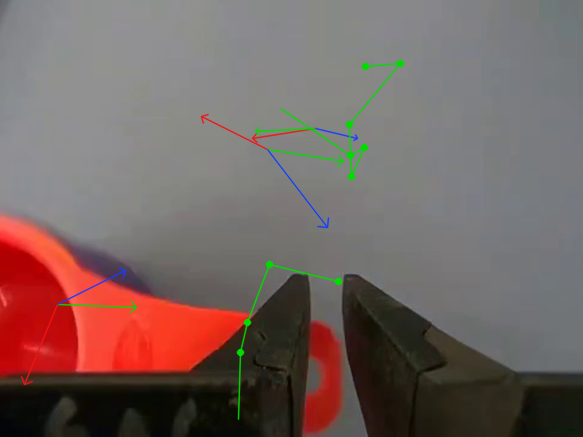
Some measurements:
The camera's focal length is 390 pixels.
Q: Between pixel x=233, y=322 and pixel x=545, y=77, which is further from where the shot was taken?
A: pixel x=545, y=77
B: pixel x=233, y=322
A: A: pixel x=545, y=77
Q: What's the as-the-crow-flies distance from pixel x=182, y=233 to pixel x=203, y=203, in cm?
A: 1.5 centimeters
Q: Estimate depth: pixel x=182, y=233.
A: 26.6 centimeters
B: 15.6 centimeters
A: B: 15.6 centimeters
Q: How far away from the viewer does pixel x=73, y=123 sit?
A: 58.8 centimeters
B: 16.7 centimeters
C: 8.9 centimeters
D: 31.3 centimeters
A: B: 16.7 centimeters
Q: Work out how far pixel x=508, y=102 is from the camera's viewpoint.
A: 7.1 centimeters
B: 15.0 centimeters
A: B: 15.0 centimeters
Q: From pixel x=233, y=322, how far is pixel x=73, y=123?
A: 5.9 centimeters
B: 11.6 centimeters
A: B: 11.6 centimeters
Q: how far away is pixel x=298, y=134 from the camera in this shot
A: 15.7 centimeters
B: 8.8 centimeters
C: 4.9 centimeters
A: A: 15.7 centimeters
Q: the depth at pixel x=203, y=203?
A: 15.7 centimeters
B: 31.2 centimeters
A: A: 15.7 centimeters
